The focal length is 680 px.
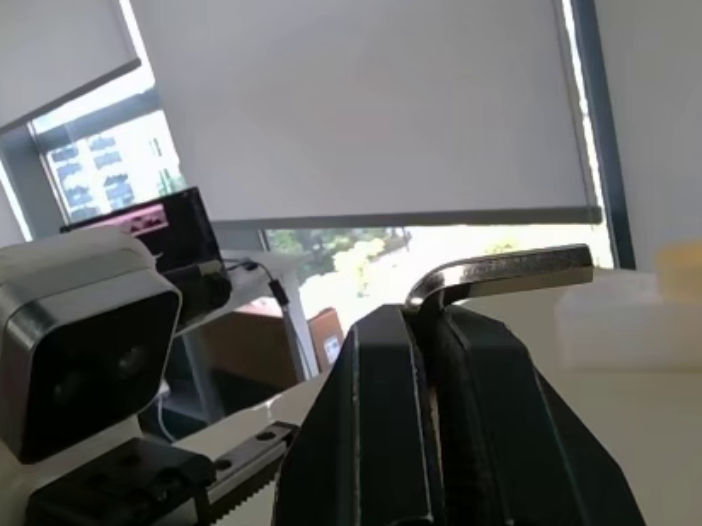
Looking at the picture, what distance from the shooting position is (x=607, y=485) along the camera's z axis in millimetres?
63

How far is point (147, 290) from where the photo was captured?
0.492 ft

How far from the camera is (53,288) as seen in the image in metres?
0.136

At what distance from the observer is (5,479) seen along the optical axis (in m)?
0.145

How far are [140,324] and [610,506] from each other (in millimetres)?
115

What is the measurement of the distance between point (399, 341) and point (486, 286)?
17 mm

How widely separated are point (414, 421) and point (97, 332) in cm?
9.4

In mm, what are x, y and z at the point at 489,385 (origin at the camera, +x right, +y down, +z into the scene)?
(15, 13, 71)

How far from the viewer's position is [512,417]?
2.65 inches

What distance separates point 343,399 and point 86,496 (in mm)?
104

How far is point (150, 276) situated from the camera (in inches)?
6.08

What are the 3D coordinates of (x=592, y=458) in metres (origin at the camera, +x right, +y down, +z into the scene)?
(0.023, 0.019, 0.065)

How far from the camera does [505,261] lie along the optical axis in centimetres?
9.3

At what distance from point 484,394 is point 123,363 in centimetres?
10.6

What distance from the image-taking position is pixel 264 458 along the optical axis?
18.8cm

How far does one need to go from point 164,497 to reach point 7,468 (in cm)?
3.5

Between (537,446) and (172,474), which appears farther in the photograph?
(172,474)

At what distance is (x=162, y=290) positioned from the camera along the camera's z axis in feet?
0.499

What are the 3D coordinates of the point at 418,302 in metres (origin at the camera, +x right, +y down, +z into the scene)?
(0.009, 0.005, 0.091)
